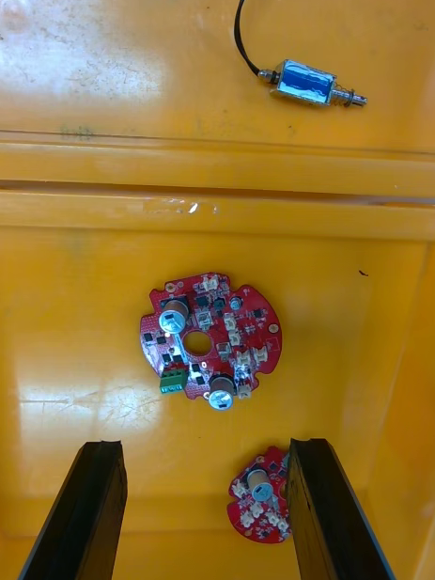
<question>Work out how far the board seen at [209, 339] is from the camera's viewpoint. Measure in centimetres.</question>
<answer>roughly 24 centimeters</answer>
<question>Is the surface at [221, 538] located more distant from the camera compared to the surface at [116, 284]?</question>
<answer>yes</answer>
<question>The near-L bin seen at [77, 296] is how far from the camera? Measure in centimetres.</question>
<answer>roughly 23 centimeters</answer>
<question>How far is the board seen at [209, 339] from the near-L bin seen at [77, 296]? Measure in centimetres.</question>
<answer>roughly 9 centimeters</answer>
<question>Would you say the surface at [262, 133] or the surface at [347, 429] is farther from the camera?</question>
<answer>the surface at [347, 429]</answer>
<question>Report the depth value at the surface at [176, 46]. Measure in centimetres.</question>
<answer>roughly 19 centimeters</answer>
